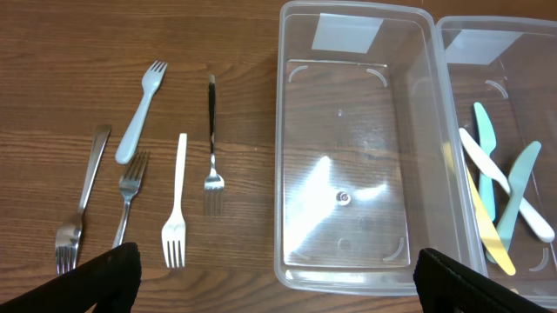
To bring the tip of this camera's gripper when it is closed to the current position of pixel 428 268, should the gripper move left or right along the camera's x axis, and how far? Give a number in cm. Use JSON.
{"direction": "right", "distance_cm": 4.7}

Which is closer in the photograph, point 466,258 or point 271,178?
point 466,258

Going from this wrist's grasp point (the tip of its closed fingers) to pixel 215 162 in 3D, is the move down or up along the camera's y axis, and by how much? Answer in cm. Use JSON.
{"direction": "up", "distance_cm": 2.8}

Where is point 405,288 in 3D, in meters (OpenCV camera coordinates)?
(0.114, 0.119, 0.255)

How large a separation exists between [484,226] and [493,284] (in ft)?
1.155

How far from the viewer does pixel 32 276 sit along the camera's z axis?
31.5 cm

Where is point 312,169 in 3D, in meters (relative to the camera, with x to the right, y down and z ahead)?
(0.042, 0.016, 0.373)

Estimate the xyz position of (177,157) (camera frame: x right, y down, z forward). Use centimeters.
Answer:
(-13.3, 0.0, 36.6)

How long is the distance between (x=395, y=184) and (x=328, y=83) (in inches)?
6.73

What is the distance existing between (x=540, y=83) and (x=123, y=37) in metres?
0.631

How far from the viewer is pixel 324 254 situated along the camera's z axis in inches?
13.45

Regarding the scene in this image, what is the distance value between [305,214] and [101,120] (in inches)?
11.79

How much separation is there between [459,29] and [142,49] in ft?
1.423

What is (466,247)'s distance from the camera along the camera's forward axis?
0.262 meters

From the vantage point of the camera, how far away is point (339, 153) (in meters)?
0.383

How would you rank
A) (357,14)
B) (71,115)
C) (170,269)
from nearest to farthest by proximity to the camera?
(170,269)
(357,14)
(71,115)

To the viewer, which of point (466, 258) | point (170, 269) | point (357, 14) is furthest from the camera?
point (357, 14)

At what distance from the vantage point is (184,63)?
1.351 ft

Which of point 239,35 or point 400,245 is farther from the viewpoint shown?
point 239,35

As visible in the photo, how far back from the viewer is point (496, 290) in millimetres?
65

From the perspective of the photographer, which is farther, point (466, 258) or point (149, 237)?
point (149, 237)

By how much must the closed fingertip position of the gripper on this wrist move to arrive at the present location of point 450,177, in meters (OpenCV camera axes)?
(0.176, -0.013, 0.193)

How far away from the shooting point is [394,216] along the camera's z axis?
360 millimetres

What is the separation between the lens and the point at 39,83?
389 millimetres

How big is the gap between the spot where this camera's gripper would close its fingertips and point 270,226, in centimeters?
25.8

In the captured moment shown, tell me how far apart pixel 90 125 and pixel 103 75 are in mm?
79

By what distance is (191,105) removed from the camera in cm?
39.2
